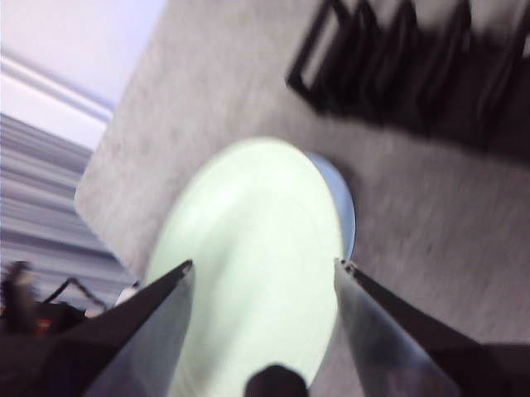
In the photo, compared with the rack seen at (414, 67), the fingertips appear lower.
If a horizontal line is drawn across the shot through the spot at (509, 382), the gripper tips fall above it.
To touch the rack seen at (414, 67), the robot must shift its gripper 16 centimeters right, 6 centimeters up and 33 centimeters forward.
